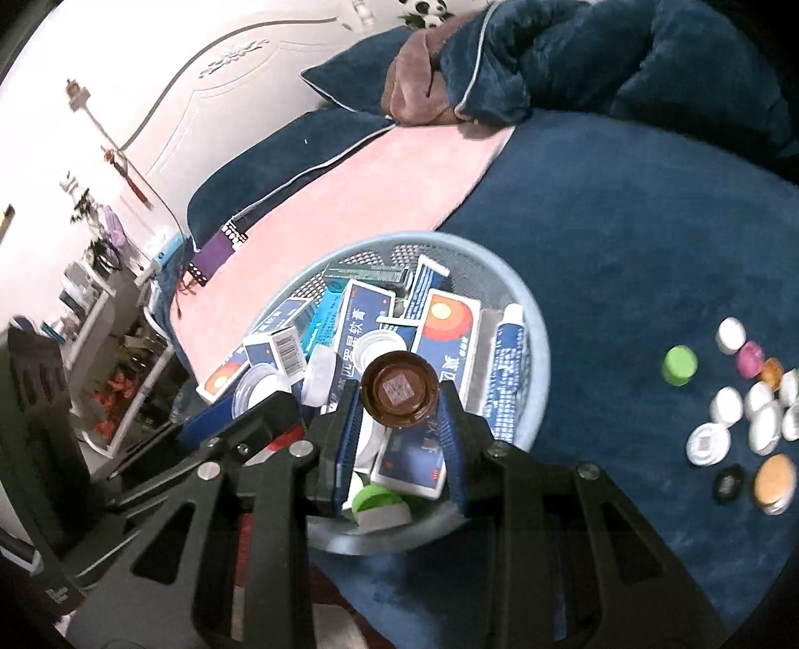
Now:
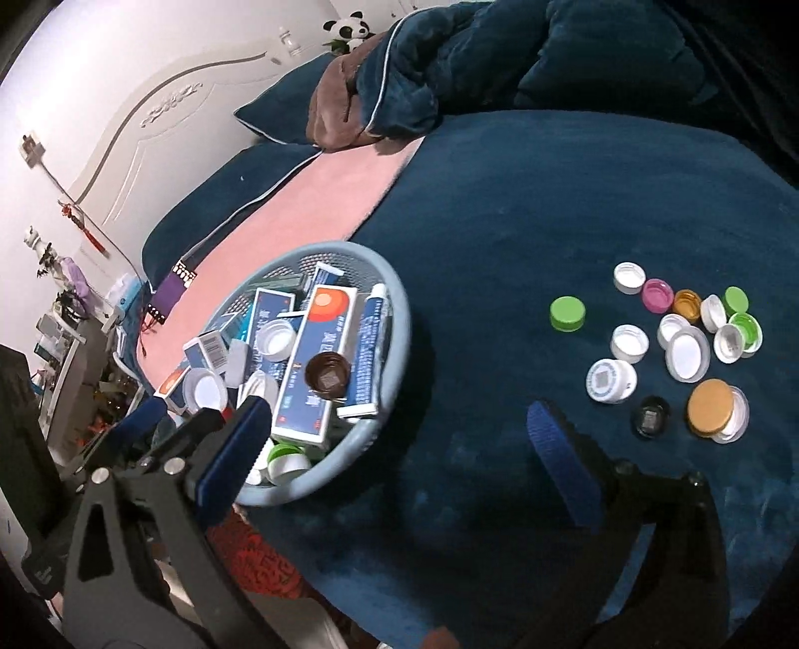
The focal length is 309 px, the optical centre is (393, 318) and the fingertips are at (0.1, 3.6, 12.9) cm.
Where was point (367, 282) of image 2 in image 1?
[492, 296]
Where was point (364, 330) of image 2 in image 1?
[503, 365]
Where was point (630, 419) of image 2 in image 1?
[713, 483]
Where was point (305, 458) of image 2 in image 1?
[407, 510]
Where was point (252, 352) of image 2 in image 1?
[342, 364]
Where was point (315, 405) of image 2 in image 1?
[433, 451]
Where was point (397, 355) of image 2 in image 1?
[538, 400]
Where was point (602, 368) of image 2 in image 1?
[706, 432]
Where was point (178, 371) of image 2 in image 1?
[230, 364]
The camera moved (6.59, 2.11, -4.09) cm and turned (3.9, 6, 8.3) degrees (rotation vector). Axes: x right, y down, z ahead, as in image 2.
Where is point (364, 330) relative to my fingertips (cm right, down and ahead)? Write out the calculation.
Same point in image 1: (503, 365)
Lens distortion: small
With the camera's turn undone = (503, 365) rotated by (-3.9, -6, -8.3) degrees = (476, 371)
Disparity in x = 476 − 364 = 112 px
Pixels from centre = 476 − 393 = 83 px
Depth = (focal length × move right − pixels from centre × move ahead) ÷ disparity = (309 × 6.59 − 83 × (-4.09)) ÷ 112 = (2036.31 − (-339.47)) ÷ 112 = 2375.78 ÷ 112 = 21.2 cm
Right of the camera = (x − centre x) × depth ÷ focal length = (364 − 393) × 21.2 ÷ 309 = -2.0 cm
Down from the camera = (y − centre y) × depth ÷ focal length = (330 − 318) × 21.2 ÷ 309 = 0.8 cm
Offset = (right, down, depth) − fingertips = (-2.0, 0.8, 21.2) − (0.1, 3.6, 12.9) = (-2.1, -2.8, 8.3) cm
Between the fingers? no
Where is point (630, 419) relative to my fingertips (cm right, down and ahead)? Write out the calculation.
Same point in image 1: (713, 483)
Lens distortion: too large to triangulate
Estimated depth ≈ 15.6 cm
Right of the camera ≈ 16.2 cm
Down from the camera ≈ 6.9 cm
Offset = (right, down, depth) − fingertips = (16.2, 6.9, 15.6) − (0.1, 3.6, 12.9) = (16.1, 3.3, 2.7) cm
Between the fingers? no
